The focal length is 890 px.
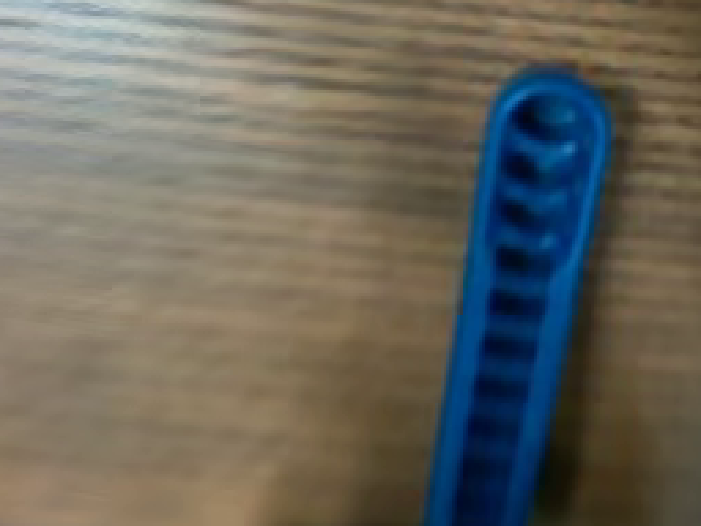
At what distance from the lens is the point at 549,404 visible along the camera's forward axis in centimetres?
9.0

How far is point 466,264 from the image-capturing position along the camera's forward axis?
8.7 centimetres

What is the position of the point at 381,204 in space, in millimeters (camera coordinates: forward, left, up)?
(92, -4, 6)

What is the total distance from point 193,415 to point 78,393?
0.51 inches

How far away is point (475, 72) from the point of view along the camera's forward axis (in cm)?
8.6

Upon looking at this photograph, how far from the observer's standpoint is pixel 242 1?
0.087m

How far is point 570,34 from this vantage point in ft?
0.275

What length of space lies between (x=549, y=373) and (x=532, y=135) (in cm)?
2.5

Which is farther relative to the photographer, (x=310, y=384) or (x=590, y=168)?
(x=310, y=384)

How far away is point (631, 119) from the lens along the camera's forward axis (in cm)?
8.6

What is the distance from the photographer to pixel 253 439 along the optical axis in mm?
103

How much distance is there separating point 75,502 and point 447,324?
0.050m

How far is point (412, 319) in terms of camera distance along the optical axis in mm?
96

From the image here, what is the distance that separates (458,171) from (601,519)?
45 mm

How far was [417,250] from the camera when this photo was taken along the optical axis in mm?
93

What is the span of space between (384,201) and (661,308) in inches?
1.24

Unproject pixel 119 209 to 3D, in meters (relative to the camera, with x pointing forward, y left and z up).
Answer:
(0.096, 0.024, 0.005)

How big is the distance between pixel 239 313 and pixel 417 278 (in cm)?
2.0

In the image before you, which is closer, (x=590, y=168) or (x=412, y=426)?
(x=590, y=168)

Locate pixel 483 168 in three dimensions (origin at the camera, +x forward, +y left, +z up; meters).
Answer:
(0.082, -0.012, 0.009)
